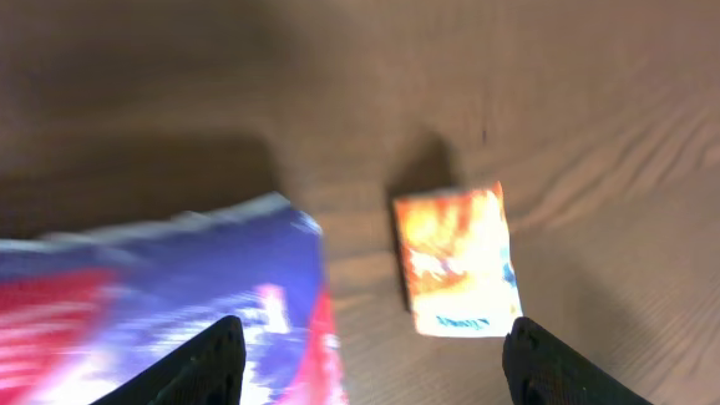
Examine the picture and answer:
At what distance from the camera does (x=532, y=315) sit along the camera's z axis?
0.889 feet

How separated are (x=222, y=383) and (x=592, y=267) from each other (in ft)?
0.96

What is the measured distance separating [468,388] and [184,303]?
0.623ft

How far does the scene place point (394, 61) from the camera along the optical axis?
229mm

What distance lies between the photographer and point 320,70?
0.688 ft

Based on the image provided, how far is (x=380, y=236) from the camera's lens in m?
0.22

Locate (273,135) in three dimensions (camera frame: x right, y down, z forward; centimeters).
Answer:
(-4.2, -3.3, 19.9)

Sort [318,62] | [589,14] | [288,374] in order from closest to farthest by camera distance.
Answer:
1. [288,374]
2. [318,62]
3. [589,14]

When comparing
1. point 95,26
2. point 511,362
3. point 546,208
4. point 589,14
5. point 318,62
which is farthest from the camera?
point 589,14

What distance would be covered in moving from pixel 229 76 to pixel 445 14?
0.14m

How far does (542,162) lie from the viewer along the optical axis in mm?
278

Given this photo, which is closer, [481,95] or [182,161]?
[182,161]

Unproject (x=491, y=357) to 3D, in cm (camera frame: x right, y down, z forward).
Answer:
(8.4, 9.8, 25.5)

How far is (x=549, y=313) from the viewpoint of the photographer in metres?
0.28

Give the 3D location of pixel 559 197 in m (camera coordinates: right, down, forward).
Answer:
(0.144, -0.004, 0.285)

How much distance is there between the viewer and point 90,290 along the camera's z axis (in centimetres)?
11.7

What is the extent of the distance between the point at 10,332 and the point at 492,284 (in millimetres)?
182

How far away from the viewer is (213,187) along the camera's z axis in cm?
18.7

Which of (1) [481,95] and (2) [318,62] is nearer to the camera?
(2) [318,62]

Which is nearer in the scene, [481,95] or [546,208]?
[481,95]

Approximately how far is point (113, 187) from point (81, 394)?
88 mm

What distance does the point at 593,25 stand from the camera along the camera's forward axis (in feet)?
1.01

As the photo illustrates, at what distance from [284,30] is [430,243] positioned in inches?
5.12
